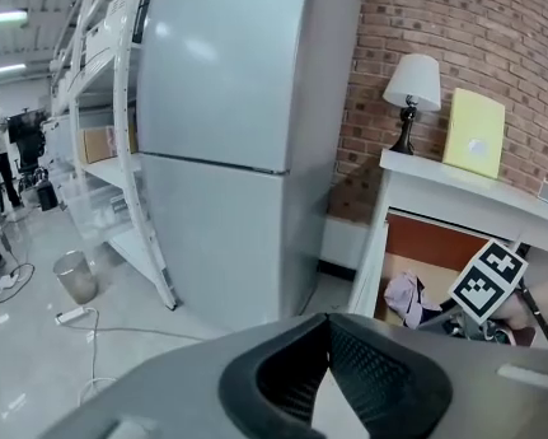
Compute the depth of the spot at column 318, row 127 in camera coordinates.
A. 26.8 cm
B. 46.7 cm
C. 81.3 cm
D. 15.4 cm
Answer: B. 46.7 cm
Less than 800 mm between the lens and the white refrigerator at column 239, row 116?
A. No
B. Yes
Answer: B. Yes
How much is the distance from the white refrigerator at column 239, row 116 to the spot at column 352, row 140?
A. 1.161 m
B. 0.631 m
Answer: B. 0.631 m
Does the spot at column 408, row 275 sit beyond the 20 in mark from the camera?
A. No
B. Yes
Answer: A. No
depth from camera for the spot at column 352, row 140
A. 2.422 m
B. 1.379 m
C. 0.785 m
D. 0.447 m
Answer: C. 0.785 m
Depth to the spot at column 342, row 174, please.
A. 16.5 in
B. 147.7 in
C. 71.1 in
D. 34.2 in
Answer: D. 34.2 in
